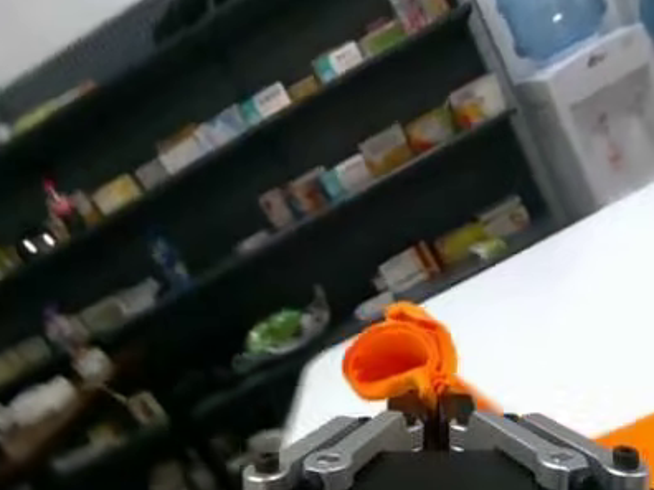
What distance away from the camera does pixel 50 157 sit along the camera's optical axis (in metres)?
1.97

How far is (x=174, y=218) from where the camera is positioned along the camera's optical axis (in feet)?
6.45

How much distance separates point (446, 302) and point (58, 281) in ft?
5.87

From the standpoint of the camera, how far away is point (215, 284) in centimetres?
198.3

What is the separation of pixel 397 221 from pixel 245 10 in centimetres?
78.5

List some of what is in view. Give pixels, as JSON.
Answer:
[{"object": "orange T-shirt", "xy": [402, 355]}]

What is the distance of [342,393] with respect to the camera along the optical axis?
23.36 inches

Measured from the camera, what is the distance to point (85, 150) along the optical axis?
6.391ft

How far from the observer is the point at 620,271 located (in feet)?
1.60

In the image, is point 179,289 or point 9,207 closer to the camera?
point 179,289

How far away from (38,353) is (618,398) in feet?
7.17

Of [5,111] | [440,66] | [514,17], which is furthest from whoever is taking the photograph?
[5,111]

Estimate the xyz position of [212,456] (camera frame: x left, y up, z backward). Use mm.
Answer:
(387, -723, -1885)

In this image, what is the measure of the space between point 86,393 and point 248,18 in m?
1.13

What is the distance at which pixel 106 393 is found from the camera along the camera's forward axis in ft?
4.84

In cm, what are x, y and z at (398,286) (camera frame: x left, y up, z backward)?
(-24.1, -13.7, -178.9)

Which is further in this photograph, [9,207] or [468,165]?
[9,207]

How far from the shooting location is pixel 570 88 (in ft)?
4.49
